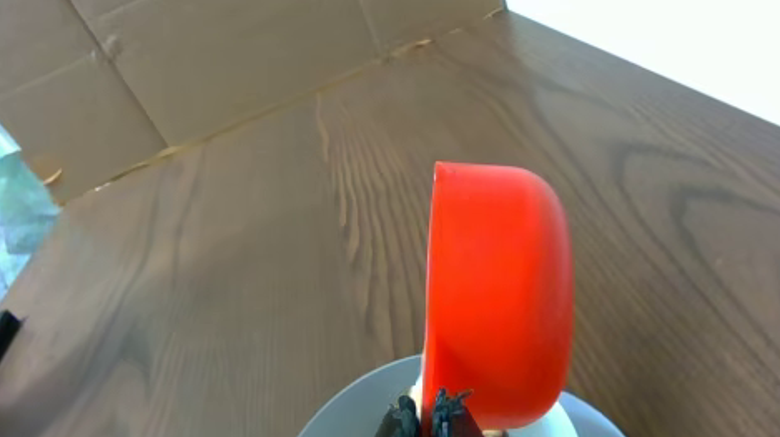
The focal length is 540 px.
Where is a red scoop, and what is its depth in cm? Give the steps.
Location: (499, 256)
Edges: (493, 428), (506, 167)
Size in the image = sqrt((506 - 493)^2 + (428 - 167)^2) = 261 px
Real size ≈ 5.7 cm
Depth = focal length * real size / size in the image = 540 * 5.7 / 261 = 11.8 cm
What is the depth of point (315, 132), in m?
0.746
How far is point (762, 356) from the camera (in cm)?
27.4
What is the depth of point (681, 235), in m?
0.361
